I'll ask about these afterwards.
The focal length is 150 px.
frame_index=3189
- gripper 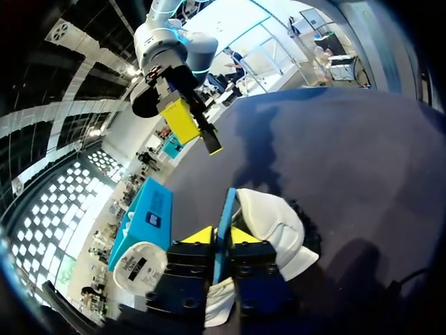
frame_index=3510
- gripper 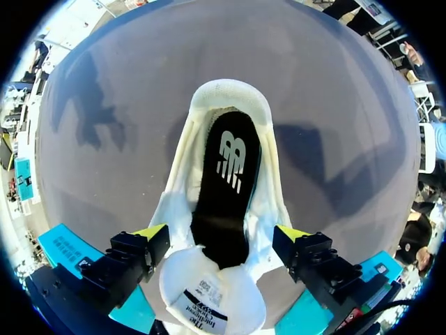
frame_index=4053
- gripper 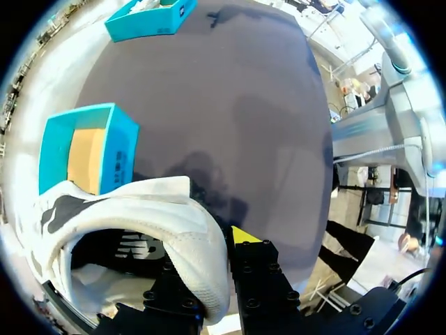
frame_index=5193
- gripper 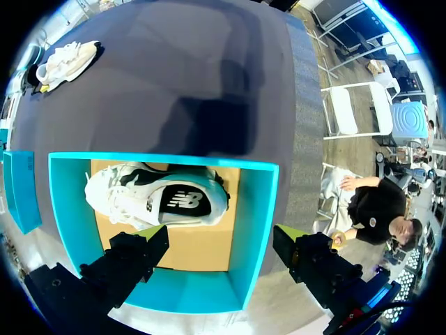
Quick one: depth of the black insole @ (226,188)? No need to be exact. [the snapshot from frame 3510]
153 millimetres
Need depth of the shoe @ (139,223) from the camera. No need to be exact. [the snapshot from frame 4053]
73 millimetres
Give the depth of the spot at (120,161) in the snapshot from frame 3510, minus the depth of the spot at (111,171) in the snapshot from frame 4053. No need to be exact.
-32 millimetres
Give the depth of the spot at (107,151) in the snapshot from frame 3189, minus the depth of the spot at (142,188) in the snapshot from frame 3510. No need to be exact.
6045 millimetres
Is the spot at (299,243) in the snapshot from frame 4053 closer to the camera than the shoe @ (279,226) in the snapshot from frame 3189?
No
